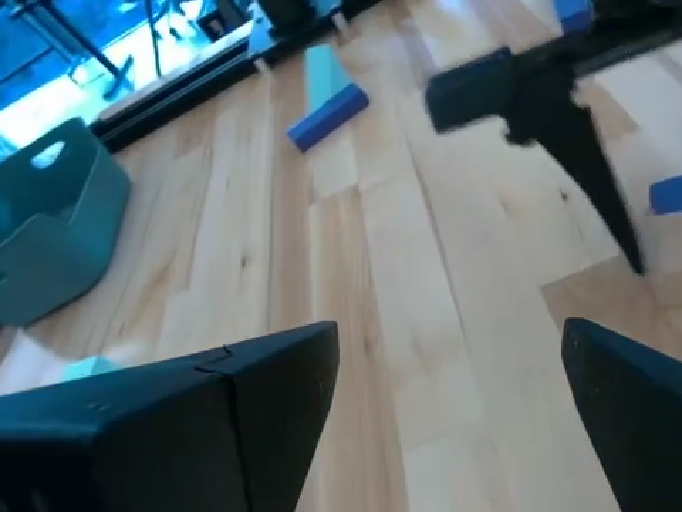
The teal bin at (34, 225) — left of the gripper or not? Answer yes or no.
Yes.
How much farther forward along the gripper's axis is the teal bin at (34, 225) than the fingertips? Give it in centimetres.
Around 25 cm forward.
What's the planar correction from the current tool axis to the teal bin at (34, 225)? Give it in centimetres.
You'd move 31 cm left and 4 cm down.
